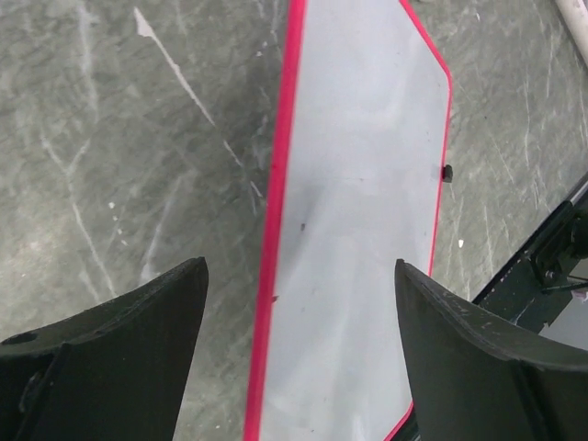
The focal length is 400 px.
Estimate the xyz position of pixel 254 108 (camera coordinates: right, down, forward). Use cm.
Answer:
(-3.4, -9.6, 34.4)

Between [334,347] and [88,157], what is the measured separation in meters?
0.221

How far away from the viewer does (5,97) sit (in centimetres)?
27.4

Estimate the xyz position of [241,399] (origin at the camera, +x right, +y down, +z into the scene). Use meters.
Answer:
(-0.047, 0.161, 0.357)

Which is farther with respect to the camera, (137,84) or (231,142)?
(231,142)

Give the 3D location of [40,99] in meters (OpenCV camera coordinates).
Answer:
(-0.174, -0.083, 0.282)

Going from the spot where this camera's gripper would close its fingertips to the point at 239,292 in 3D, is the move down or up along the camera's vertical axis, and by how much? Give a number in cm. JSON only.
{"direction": "down", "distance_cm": 4.5}

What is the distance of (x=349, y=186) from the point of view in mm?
227

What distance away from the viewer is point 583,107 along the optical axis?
544 mm

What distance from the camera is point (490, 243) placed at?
1.572ft

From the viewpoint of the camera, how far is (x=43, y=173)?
0.285 metres

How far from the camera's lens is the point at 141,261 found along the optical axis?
1.034 feet

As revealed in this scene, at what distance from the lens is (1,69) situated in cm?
27.2

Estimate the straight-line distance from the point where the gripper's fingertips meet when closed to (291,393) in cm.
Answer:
7.9

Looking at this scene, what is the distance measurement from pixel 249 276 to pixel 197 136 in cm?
12.6

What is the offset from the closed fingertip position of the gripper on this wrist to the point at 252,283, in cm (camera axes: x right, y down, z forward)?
(-3.9, 3.7, 20.5)

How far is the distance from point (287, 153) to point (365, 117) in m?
0.083

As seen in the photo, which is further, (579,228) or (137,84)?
(579,228)

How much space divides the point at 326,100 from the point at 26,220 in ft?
0.742

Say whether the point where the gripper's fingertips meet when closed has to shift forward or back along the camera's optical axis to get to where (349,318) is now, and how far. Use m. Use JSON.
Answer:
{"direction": "forward", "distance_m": 0.089}

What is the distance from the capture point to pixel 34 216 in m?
0.285

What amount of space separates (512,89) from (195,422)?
1.670ft

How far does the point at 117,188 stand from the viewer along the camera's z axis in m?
0.305

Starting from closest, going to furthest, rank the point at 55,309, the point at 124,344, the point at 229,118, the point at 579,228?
the point at 124,344 → the point at 55,309 → the point at 229,118 → the point at 579,228

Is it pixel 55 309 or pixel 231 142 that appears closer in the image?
pixel 55 309

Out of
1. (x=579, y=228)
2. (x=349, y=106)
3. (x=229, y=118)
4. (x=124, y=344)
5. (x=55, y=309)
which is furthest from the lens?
(x=579, y=228)

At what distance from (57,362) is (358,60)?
209 millimetres
